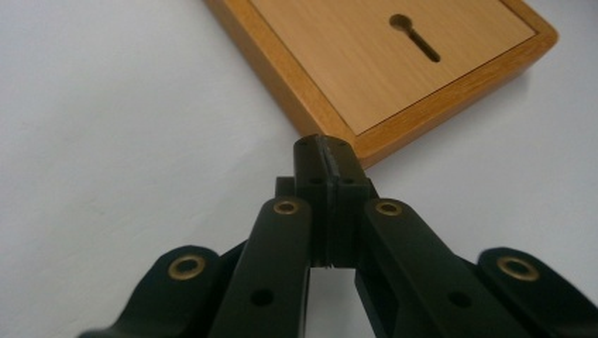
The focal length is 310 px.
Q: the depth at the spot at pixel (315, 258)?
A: Roughly 3.0 inches
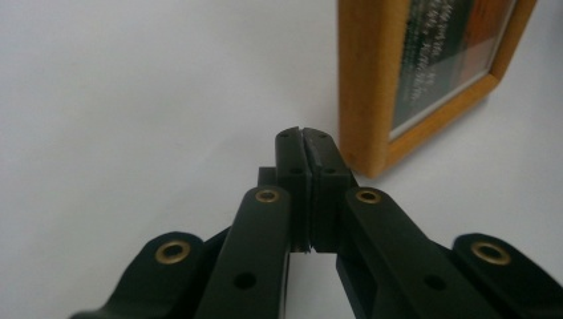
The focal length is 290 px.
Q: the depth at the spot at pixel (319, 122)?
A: Roughly 6.3 inches
